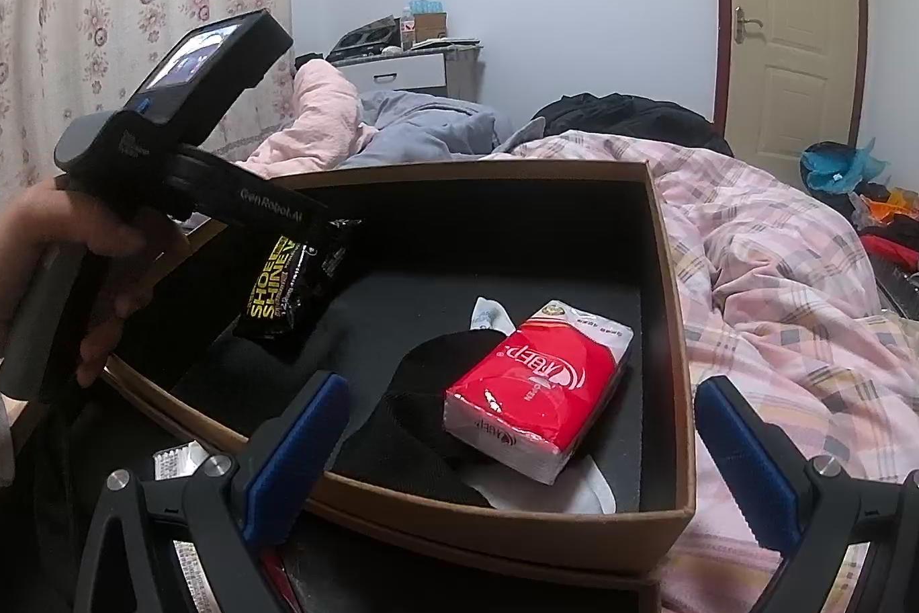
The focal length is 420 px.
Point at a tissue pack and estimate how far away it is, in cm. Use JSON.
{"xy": [535, 382], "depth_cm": 17.1}
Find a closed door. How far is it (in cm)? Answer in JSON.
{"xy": [790, 6], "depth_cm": 150.9}
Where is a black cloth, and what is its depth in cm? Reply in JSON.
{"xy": [420, 409], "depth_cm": 17.9}
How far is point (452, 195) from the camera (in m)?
0.313
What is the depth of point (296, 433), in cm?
8.6
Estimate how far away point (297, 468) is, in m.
0.083
